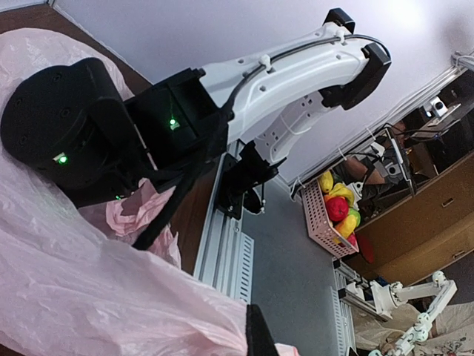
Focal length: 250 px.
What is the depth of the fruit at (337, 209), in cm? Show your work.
Physical size ≈ 7.0 cm
Opposite edges: (332, 198), (342, 219)
Apparent size = √((342 - 332)² + (219 - 198)²) = 23 px
Depth = focal length · physical size / apparent size = 250 · 7.0 / 23 = 76.1 cm
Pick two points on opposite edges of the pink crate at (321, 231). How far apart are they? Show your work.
Physical size ≈ 27.2 cm
Opposite edges: (302, 190), (343, 256)
Apparent size = √((343 - 302)² + (256 - 190)²) = 78 px
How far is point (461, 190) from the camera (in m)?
1.953
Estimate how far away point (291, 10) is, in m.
0.514
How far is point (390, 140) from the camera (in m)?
0.640
